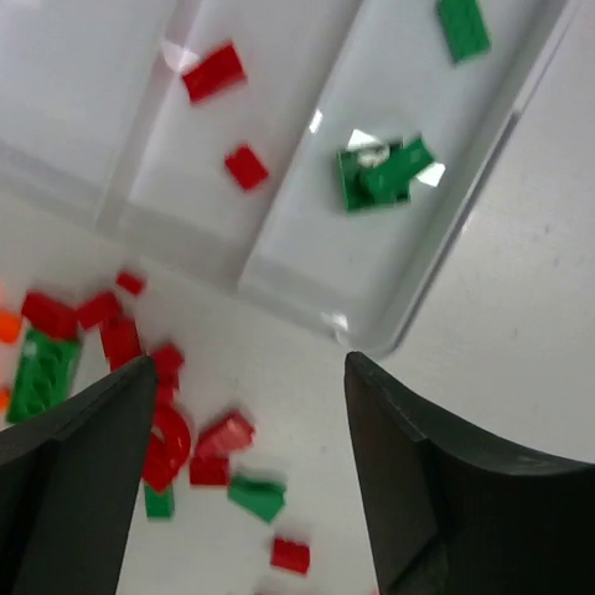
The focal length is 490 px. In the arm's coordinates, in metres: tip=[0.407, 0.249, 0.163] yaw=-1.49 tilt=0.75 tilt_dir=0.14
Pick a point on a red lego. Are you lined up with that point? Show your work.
Red lego: pixel (243, 164)
Spot straight below the gripper: (271, 305)
Error right in the image ≈ -0.013 m
Error up in the image ≈ 0.076 m
Image right, in the arm's axes = (cos(yaw), sin(yaw)) = (cos(-1.49), sin(-1.49)) = (0.081, -0.997)
Image up, in the arm's axes = (-sin(yaw), cos(yaw)) = (0.997, 0.081)
Move = error right × image right + error up × image up = -0.013 × (0.081, -0.997) + 0.076 × (0.997, 0.081) = (0.075, 0.019) m
New position = tip + move = (0.407, 0.249) + (0.075, 0.019) = (0.482, 0.268) m
Distance to move = √(0.075² + 0.019²) = 0.077 m
Lined up (within 0.02 m)? 0.077 ≥ 0.02, so no
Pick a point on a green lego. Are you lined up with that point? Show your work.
Green lego: pixel (47, 365)
Spot straight below the gripper: (271, 305)
Error right in the image ≈ -0.134 m
Error up in the image ≈ -0.034 m
Image right, in the arm's axes = (cos(yaw), sin(yaw)) = (cos(-1.49), sin(-1.49)) = (0.081, -0.997)
Image up, in the arm's axes = (-sin(yaw), cos(yaw)) = (0.997, 0.081)
Move = error right × image right + error up × image up = -0.134 × (0.081, -0.997) + (-0.034) × (0.997, 0.081) = (-0.045, 0.131) m
New position = tip + move = (0.407, 0.249) + (-0.045, 0.131) = (0.362, 0.380) m
Distance to move = √((-0.045)² + 0.131²) = 0.139 m
Lined up (within 0.02 m)? 0.139 ≥ 0.02, so no
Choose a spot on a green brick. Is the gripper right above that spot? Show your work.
Green brick: pixel (262, 498)
Spot straight below the gripper: (271, 305)
Error right in the image ≈ -0.007 m
Error up in the image ≈ -0.117 m
Image right, in the arm's axes = (cos(yaw), sin(yaw)) = (cos(-1.49), sin(-1.49)) = (0.081, -0.997)
Image up, in the arm's axes = (-sin(yaw), cos(yaw)) = (0.997, 0.081)
Move = error right × image right + error up × image up = -0.007 × (0.081, -0.997) + (-0.117) × (0.997, 0.081) = (-0.117, -0.002) m
New position = tip + move = (0.407, 0.249) + (-0.117, -0.002) = (0.290, 0.247) m
Distance to move = √((-0.117)² + (-0.002)²) = 0.117 m
Lined up (within 0.02 m)? 0.117 ≥ 0.02, so no
